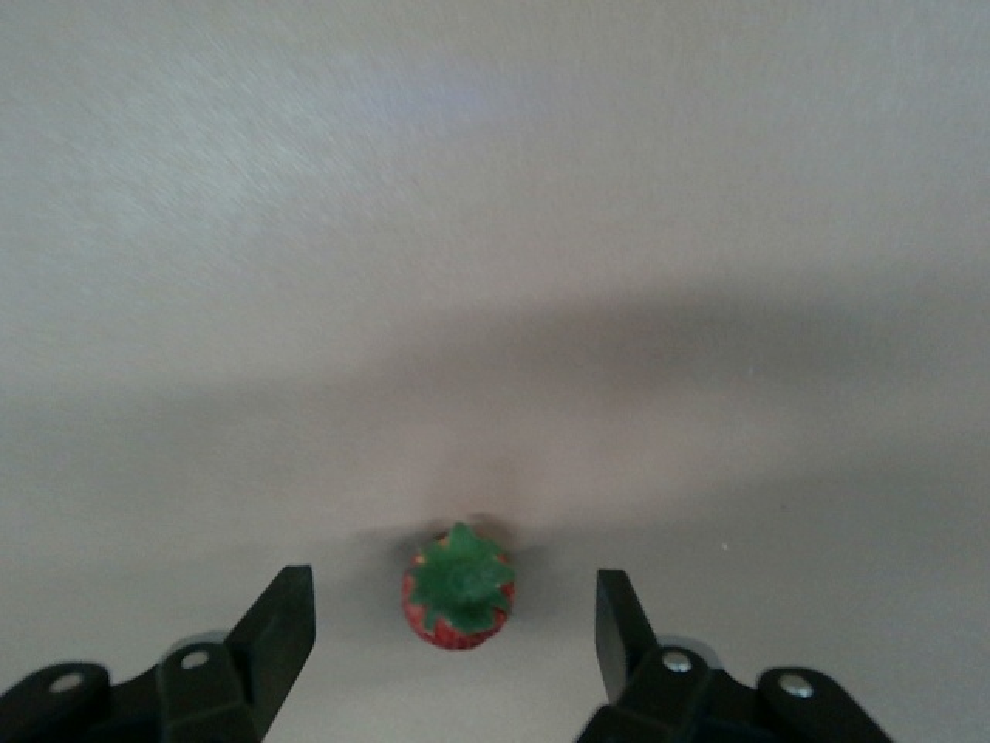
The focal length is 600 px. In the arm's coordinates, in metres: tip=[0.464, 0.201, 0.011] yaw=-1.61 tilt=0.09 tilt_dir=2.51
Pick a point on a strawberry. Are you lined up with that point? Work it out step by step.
Strawberry: at (458, 584)
Spot straight below the gripper: (459, 591)
Offset right in the picture ≈ 0.000 m
Offset up in the picture ≈ 0.006 m
Picture right, in the arm's axes = (cos(yaw), sin(yaw)) = (cos(-1.61), sin(-1.61)) = (-0.039, -0.999)
Picture up, in the arm's axes = (-sin(yaw), cos(yaw)) = (0.999, -0.039)
Move = offset right * picture right + offset up * picture up = 0.000 * (-0.039, -0.999) + 0.006 * (0.999, -0.039) = (0.006, 0.000) m
New position = tip + move = (0.464, 0.201) + (0.006, 0.000) = (0.470, 0.201) m
Distance to move = sqrt(0.006^2 + 0.000^2) = 0.006 m
Lined up (within 0.02 m)? 0.006 < 0.02, so yes
